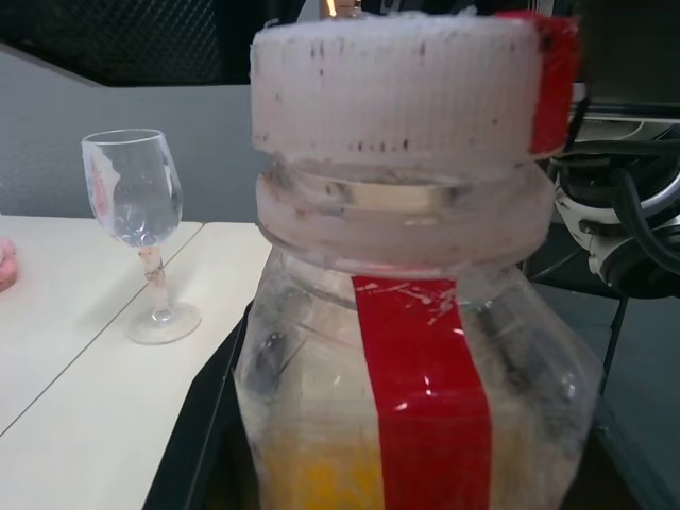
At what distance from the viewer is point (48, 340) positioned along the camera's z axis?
38.7 centimetres

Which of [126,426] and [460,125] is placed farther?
[126,426]

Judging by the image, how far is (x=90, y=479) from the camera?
263 millimetres

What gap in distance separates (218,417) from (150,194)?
12.37 inches

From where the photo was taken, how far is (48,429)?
29.7 centimetres

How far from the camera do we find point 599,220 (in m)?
0.25

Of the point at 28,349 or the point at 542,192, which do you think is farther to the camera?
the point at 28,349

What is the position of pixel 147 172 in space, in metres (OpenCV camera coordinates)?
(-0.150, -0.067, 0.328)

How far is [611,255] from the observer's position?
261 millimetres

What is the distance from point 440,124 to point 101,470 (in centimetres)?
30.9

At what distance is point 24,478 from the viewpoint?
262 mm

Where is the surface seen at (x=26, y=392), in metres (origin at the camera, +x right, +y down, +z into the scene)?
(-0.248, 0.107, 0.329)

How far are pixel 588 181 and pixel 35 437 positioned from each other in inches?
15.77

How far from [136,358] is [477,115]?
0.38 m

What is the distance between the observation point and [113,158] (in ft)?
1.03

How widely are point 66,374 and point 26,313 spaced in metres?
0.13

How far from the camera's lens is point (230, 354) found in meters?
0.07

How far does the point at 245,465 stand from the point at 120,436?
0.29 m

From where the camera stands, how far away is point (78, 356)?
372 millimetres

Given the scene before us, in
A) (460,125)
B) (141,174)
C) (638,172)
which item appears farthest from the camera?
(141,174)

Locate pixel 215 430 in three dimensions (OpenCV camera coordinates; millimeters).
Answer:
(-18, 25, 61)

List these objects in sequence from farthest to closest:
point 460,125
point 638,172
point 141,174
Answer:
point 141,174
point 638,172
point 460,125
